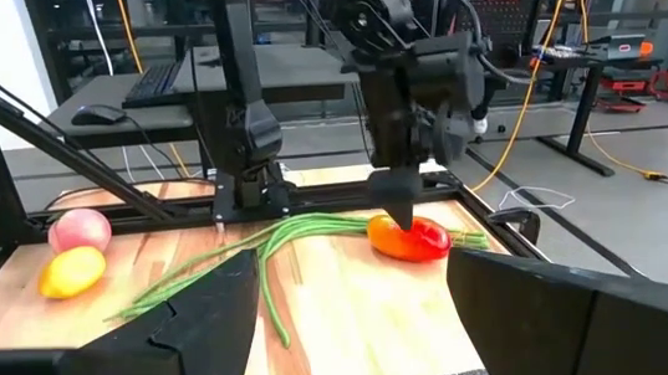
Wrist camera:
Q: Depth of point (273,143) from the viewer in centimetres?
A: ~61.0 cm
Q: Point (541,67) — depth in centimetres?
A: ~244.5 cm
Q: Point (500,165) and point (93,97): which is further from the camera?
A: point (500,165)
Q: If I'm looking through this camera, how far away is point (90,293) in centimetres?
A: ~49.8 cm
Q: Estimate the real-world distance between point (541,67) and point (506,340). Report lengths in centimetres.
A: ~275.1 cm
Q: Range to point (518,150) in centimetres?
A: ~326.5 cm
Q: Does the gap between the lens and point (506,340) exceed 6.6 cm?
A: yes
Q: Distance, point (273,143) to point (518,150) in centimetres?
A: ~308.6 cm
